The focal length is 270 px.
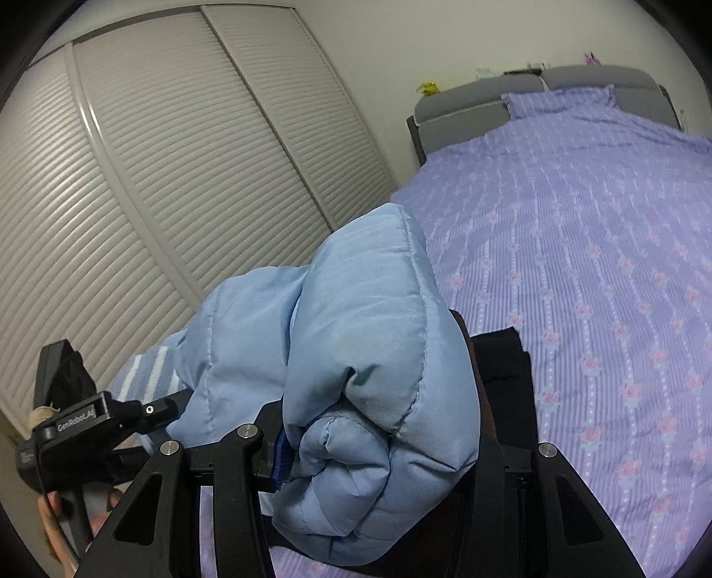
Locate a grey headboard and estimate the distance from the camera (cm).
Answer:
(467,106), 123.9 cm

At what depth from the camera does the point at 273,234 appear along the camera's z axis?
1.325m

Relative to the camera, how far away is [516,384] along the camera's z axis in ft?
0.692

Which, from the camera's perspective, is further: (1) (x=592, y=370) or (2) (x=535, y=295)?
(2) (x=535, y=295)

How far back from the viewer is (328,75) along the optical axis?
1563 mm

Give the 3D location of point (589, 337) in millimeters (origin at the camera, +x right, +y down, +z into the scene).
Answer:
(283, 38, 251)

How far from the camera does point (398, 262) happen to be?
0.298 ft

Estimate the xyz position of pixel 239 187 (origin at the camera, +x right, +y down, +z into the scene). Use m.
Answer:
(-0.586, -0.575, 1.158)

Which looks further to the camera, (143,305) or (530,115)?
(530,115)

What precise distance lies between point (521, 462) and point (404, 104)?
221.8cm

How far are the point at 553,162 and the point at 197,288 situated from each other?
1420 mm

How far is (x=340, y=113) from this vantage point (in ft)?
5.470

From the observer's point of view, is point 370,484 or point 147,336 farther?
point 147,336

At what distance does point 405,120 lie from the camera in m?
1.723

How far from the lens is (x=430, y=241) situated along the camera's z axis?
0.614 metres

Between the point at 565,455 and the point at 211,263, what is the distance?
1269 mm

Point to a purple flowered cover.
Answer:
[600,249]

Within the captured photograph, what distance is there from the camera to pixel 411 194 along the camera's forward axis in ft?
3.231

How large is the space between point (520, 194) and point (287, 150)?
50.20 inches
